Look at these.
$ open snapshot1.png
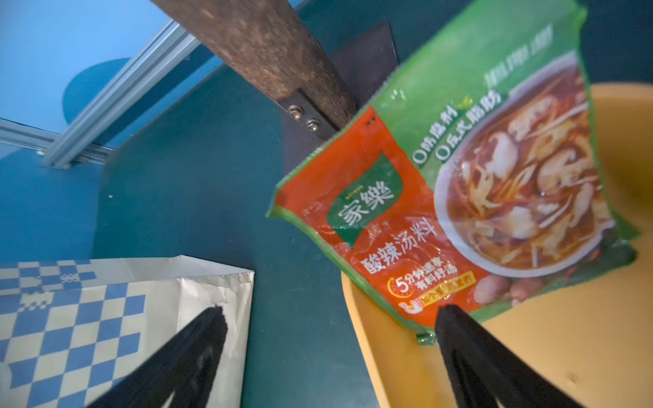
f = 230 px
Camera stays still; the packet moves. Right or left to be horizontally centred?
left

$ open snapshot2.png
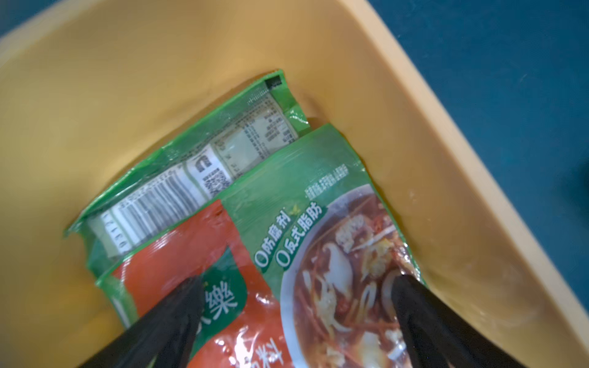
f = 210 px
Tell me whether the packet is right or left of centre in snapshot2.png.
left

